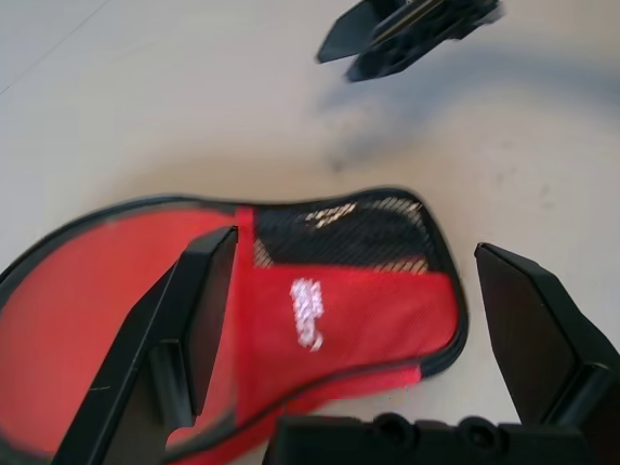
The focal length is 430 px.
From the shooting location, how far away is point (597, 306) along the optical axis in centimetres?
23.8

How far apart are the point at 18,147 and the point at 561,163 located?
441mm

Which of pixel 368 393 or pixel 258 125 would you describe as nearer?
pixel 368 393

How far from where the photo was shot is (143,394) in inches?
2.92

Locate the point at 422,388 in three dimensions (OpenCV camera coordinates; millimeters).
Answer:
(60, 84, 229)

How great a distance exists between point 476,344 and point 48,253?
0.897ft

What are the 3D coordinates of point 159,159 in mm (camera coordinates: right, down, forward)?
(-120, -58, 345)

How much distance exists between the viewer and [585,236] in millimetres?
264

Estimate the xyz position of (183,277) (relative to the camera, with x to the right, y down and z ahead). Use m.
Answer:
(-0.028, 0.010, 0.095)

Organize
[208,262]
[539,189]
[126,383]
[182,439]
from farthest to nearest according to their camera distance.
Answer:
1. [539,189]
2. [182,439]
3. [208,262]
4. [126,383]

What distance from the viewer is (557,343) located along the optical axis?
83 mm

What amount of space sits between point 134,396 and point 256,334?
0.518 feet

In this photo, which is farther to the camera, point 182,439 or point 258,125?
point 258,125

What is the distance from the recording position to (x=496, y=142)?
1.043 ft

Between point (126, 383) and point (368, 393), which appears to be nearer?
point (126, 383)

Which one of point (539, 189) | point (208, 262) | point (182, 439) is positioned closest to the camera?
point (208, 262)

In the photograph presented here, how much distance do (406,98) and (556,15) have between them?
19.1cm

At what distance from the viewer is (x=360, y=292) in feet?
0.76

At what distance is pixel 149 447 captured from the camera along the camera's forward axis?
0.255ft

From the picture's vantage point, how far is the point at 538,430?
61mm

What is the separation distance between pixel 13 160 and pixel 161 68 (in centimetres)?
15.8

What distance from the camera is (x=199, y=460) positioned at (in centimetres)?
20.7

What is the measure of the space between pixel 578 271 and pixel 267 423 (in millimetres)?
199
